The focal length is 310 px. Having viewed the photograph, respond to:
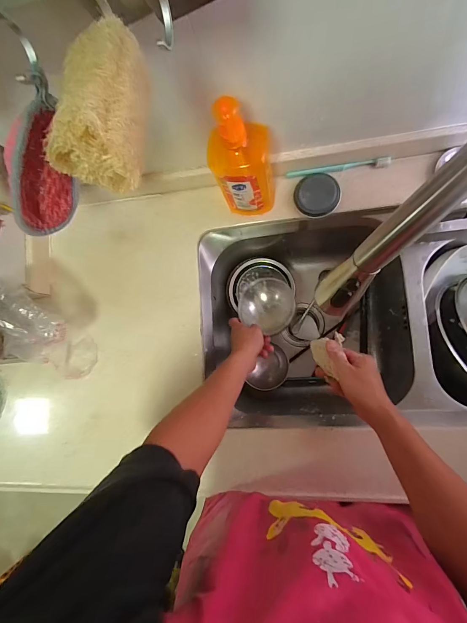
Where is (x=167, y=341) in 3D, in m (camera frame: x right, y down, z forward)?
(-0.134, 0.061, 0.626)

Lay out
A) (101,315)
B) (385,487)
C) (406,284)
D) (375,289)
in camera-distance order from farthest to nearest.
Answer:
1. (375,289)
2. (101,315)
3. (406,284)
4. (385,487)

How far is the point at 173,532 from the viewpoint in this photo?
29.6 cm

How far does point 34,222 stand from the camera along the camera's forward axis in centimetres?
32.0

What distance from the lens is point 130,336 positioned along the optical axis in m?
0.634

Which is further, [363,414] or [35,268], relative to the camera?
[35,268]

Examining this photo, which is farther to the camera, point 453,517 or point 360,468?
point 360,468

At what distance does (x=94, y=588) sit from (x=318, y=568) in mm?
167

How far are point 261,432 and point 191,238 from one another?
1.314ft

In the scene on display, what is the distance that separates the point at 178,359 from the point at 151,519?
349 millimetres

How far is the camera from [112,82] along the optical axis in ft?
0.626

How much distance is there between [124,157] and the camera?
0.613ft

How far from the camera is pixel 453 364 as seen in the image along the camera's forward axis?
554 millimetres

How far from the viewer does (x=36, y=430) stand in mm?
691

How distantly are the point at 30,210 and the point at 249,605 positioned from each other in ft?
1.271

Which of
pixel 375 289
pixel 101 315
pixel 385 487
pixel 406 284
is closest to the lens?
pixel 385 487

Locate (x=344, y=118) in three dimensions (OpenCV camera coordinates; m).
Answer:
(0.184, -0.320, 0.515)

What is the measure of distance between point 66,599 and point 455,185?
38.3 cm

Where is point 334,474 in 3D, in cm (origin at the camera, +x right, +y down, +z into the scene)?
(17.2, 28.0, 53.3)

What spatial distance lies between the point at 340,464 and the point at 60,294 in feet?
2.103

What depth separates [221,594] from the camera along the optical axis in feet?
0.779

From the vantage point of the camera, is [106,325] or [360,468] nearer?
[360,468]

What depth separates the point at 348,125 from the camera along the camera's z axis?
1.707 ft
